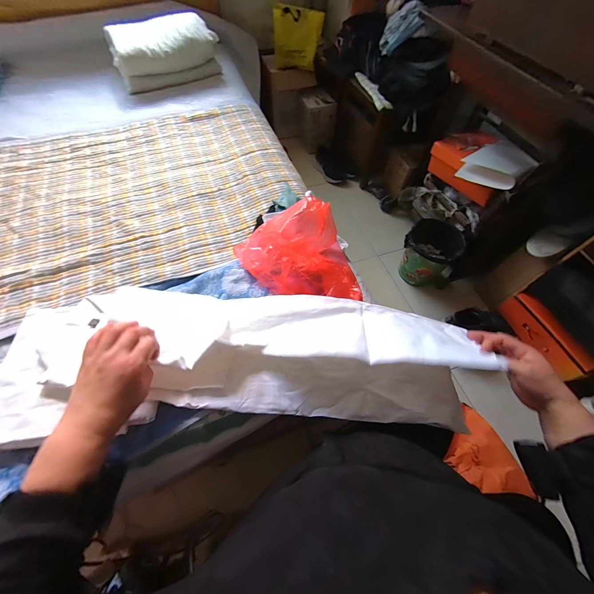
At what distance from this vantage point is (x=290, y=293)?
56.1 centimetres

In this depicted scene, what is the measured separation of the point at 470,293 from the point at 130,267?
1.29 meters

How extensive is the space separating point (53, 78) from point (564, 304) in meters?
2.21

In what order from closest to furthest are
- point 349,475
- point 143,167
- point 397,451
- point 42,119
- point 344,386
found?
point 349,475 → point 397,451 → point 344,386 → point 143,167 → point 42,119

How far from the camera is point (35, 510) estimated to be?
0.908 ft

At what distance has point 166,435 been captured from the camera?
1.361ft

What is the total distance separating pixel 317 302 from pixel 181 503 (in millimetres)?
814

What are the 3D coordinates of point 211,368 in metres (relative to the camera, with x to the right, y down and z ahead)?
(-0.147, 0.124, 0.464)

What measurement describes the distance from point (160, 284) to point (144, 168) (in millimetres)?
514

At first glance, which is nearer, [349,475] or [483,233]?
[349,475]

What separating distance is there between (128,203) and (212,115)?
544 mm

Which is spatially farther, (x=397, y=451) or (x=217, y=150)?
(x=217, y=150)

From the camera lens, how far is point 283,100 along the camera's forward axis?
168.4 centimetres

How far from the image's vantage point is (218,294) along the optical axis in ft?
1.91

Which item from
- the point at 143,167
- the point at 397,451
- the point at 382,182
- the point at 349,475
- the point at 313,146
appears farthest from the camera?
the point at 313,146

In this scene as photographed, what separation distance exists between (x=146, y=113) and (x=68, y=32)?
2.348ft

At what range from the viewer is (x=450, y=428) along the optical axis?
48.1 cm

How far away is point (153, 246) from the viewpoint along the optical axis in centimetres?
75.2

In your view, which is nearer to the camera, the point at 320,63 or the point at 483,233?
the point at 483,233

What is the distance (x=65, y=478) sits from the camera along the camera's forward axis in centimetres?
28.2

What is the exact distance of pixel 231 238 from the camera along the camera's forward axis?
77.8 cm

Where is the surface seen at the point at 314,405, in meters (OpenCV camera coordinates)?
(0.030, 0.190, 0.469)

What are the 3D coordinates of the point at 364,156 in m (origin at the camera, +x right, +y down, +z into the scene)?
(0.378, -0.781, 1.500)
